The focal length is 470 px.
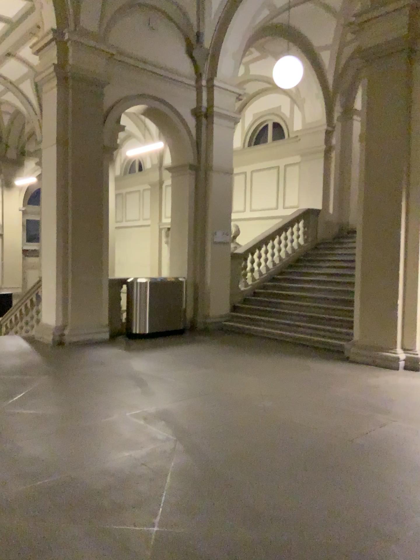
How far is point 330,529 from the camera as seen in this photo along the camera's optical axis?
2.40 meters

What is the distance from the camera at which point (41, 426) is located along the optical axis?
146 inches

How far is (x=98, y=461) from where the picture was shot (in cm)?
311

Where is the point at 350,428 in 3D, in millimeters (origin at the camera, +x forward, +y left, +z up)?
(3789, -1143, -1257)

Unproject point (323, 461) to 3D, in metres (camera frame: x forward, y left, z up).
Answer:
(3.18, -0.78, -1.28)

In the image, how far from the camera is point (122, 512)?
98.9 inches

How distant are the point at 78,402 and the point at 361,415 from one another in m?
2.54

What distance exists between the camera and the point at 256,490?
2.76 m

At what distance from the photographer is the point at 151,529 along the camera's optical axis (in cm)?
236

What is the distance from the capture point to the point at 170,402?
4.37 meters

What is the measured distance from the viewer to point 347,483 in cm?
288

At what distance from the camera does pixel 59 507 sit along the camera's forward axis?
2533mm

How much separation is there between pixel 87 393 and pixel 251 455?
1988mm

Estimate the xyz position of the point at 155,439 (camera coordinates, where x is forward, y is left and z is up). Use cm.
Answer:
(349, 40, -124)
